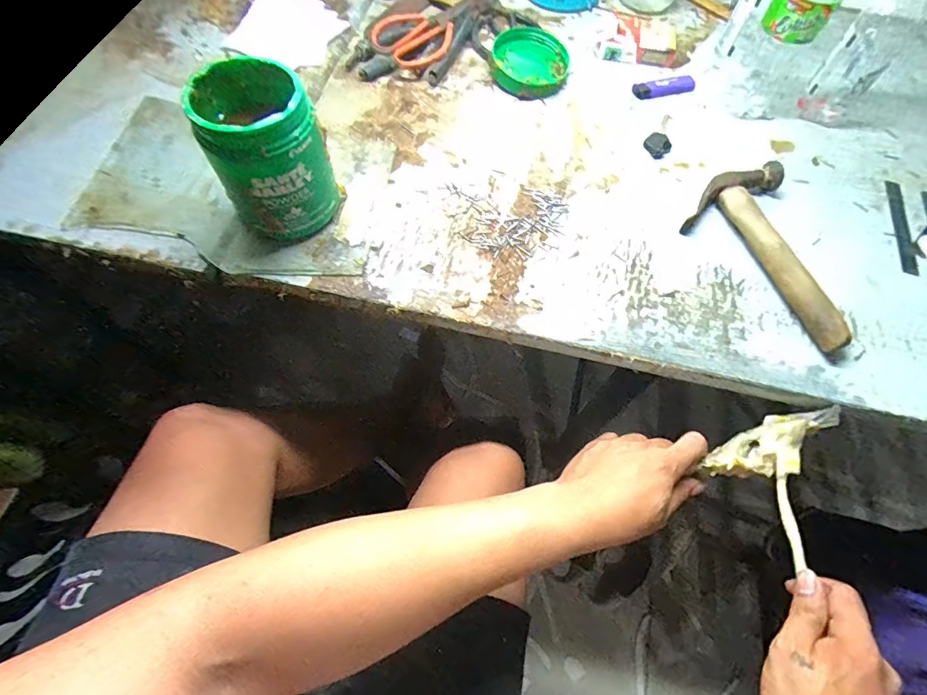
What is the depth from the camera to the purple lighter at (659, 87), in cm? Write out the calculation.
Edge pixels: (632, 92), (695, 82)
True span across the view ≈ 7.8 cm
Span in the image = √((695 − 632)² + (92 − 82)²) = 64 px
Focal length ≈ 460 px
Depth = focal length × true span / span in the image = 460 × 7.8 / 64 = 56.1 cm
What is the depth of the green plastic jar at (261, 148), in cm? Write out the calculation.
Edge pixels: (219, 59), (309, 238)
True span across the view ≈ 18.1 cm
Span in the image = √((309 − 219)² + (238 − 59)²) = 200 px
Depth = focal length × true span / span in the image = 460 × 18.1 / 200 = 41.6 cm
